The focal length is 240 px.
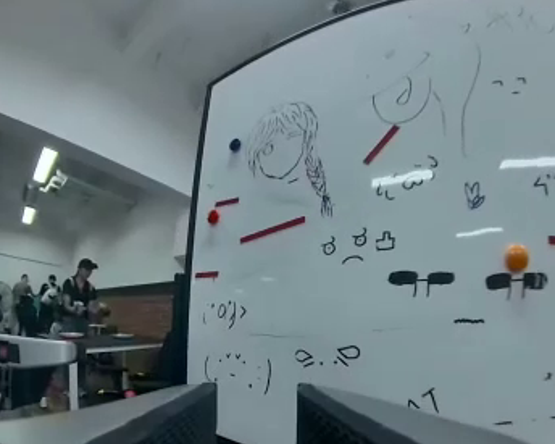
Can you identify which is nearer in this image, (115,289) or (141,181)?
(141,181)

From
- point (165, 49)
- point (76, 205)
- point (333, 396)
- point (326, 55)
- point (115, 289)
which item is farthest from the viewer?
point (76, 205)

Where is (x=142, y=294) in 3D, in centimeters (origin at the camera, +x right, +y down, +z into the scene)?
(-157.4, 81.2, 250.3)

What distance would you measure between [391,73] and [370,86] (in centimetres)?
4.2

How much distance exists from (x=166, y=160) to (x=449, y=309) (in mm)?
2998

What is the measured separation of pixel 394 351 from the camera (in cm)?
26.2

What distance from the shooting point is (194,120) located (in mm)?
2665

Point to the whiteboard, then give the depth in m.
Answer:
(462, 226), 0.265 m

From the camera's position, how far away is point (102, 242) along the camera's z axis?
3.321 m

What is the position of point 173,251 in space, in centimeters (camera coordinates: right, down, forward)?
(-105.7, 27.6, 233.4)

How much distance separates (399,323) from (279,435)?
25.1 centimetres

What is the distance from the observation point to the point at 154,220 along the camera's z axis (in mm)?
2653

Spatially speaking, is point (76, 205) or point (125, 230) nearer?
point (125, 230)

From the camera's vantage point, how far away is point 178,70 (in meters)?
2.152

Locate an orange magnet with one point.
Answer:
(517, 257)

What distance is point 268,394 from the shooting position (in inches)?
12.65

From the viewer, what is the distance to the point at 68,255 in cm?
381.7

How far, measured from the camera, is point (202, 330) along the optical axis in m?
0.422

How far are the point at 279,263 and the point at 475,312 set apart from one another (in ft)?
0.897
